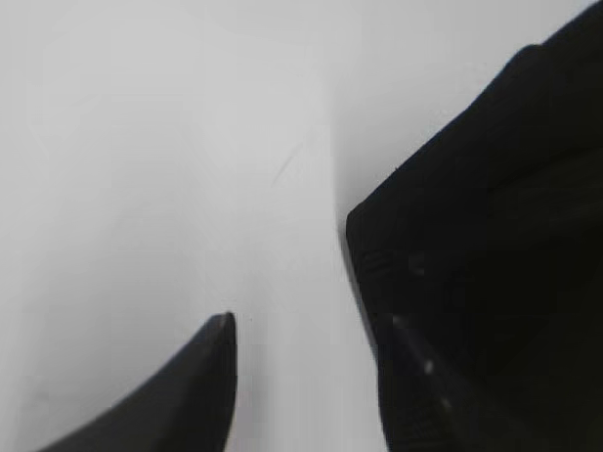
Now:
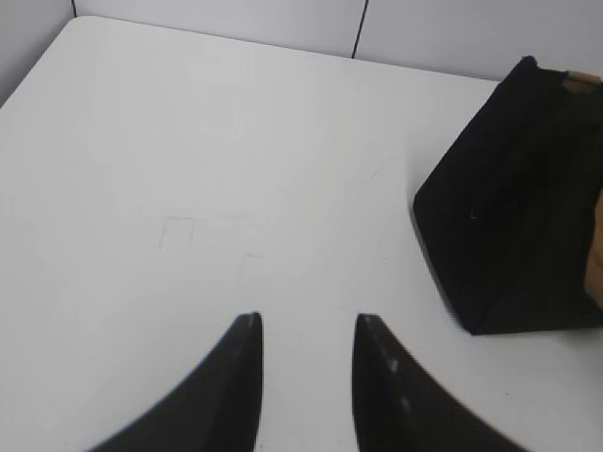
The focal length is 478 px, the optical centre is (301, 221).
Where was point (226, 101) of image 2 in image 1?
out of view
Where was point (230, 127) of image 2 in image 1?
out of view
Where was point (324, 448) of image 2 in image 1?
out of view
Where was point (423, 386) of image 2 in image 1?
on the gripper
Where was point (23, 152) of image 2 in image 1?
out of view
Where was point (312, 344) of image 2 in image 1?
out of view
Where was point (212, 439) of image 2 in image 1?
on the gripper
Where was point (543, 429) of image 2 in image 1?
out of view
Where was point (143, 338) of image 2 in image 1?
out of view
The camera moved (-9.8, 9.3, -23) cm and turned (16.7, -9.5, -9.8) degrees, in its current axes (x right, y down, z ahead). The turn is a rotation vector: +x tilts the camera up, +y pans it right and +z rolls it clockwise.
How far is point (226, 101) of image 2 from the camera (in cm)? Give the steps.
In image 1: out of view, so can't triangulate
Depth by eye ≈ 60.9 cm
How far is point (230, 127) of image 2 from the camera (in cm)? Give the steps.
In image 1: out of view, so can't triangulate
Depth by eye ≈ 57.2 cm
